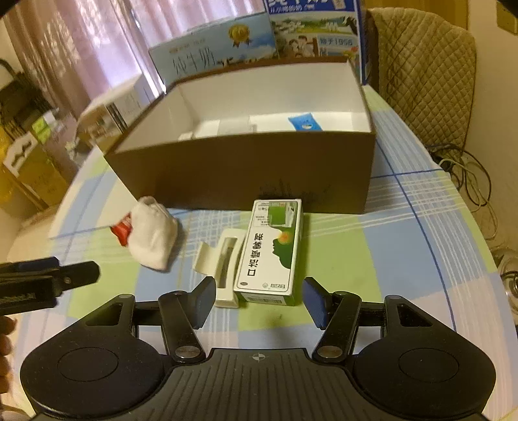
Q: If the image were flipped top to bottom before planning, on which side, left or right, would the white cloth pouch appear?
Options: left | right
A: left
Q: Numbering them 1 and 2 from the left in this photo, which gets number 1, the white clip or the blue packet near (304, 122)?
Options: the blue packet | the white clip
A: the white clip
Q: Compared with the green-and-white carton near (272, 253), is the brown box near (246, 175) the object that calls for a wider grip from the robot hand?
Options: yes | no
A: yes
Q: Would turning the camera right swing it toward or away from the white cloth pouch?
Options: away from | toward
A: away from
Q: Which is nearer to bumping into the top border of the picture: the blue packet near (304, 122) or the white cloth pouch?
Options: the white cloth pouch | the blue packet
A: the blue packet
Q: Moving the white clip and the blue packet near (304, 122) only sideways so that one eclipses the other as seen from the camera, which does the eclipsing, the white clip or the blue packet near (304, 122)?
Options: the blue packet | the white clip
A: the white clip
